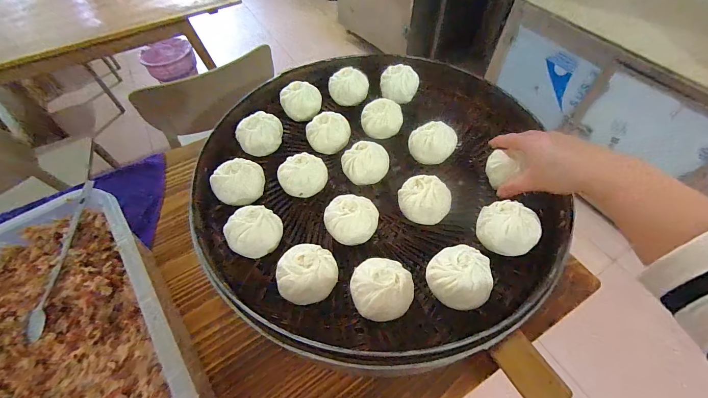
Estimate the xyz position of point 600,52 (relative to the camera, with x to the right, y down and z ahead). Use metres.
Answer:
(0.900, -0.533, 1.102)

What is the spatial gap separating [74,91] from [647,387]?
2.960 metres

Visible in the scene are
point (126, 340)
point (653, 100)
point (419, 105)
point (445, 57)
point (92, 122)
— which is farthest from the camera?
point (92, 122)

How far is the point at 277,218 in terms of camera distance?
0.379 m

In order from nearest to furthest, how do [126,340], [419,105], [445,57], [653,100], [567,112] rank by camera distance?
[126,340] → [419,105] → [653,100] → [567,112] → [445,57]

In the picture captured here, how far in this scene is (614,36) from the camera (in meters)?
1.114

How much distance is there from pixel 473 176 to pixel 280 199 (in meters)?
0.286

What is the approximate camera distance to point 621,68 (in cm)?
105.8

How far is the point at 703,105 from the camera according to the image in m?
0.909

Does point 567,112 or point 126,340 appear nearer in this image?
point 126,340

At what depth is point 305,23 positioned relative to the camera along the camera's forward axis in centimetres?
250.4

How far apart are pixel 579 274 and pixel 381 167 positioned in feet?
1.019

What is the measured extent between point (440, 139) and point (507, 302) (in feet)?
0.742

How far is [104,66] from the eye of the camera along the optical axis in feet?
6.090

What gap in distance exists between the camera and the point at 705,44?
3.052 feet

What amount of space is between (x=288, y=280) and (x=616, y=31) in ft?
4.835

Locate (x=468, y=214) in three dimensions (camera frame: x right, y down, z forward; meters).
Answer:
(0.154, 0.020, 0.405)

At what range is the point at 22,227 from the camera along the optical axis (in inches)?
14.25

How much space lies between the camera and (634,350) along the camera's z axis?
0.964m

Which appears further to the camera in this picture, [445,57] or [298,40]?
[298,40]

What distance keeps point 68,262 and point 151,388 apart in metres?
0.181

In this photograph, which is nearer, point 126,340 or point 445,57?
point 126,340

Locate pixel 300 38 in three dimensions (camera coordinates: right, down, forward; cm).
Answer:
(-40.2, -120.2, 225.5)
